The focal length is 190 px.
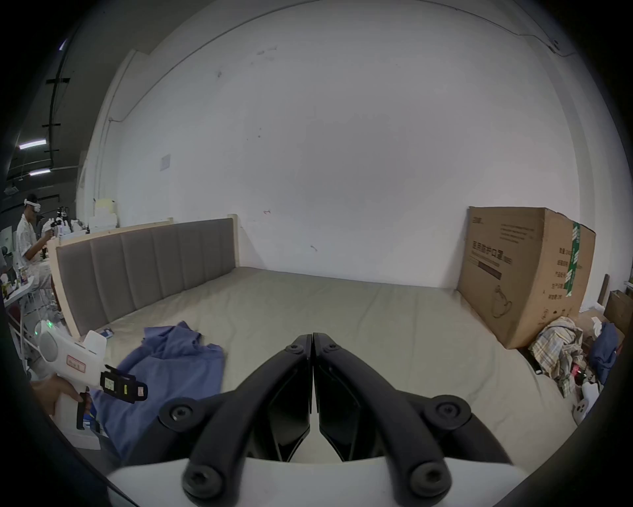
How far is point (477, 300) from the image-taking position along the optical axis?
67.4 centimetres

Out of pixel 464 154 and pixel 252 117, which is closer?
pixel 464 154

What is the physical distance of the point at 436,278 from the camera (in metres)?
0.976

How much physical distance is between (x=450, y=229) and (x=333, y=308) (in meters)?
0.800

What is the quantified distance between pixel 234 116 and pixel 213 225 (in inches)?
36.04

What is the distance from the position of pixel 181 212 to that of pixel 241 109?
1084mm

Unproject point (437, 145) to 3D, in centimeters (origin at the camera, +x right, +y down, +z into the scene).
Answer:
(69.4, -62.3, 81.0)

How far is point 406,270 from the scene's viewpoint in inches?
40.19

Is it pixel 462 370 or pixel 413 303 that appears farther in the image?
pixel 413 303

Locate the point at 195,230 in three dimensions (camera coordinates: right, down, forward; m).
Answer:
(-0.687, -0.132, 0.916)

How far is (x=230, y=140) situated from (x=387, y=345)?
5.263 ft

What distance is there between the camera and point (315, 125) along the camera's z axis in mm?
991

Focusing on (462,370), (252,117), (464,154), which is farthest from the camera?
(252,117)

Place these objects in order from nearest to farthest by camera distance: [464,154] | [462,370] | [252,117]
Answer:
[462,370]
[464,154]
[252,117]

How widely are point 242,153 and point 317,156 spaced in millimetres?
585

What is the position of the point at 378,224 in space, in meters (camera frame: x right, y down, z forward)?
(0.354, -0.168, 1.018)

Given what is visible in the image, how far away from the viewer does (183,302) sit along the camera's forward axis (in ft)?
2.328

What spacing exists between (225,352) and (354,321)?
0.460 meters

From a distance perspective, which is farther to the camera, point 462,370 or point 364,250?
point 364,250

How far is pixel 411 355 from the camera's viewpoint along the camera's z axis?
460mm

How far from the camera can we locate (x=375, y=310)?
2.440 feet

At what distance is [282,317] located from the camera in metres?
0.684

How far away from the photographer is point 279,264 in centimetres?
125.7
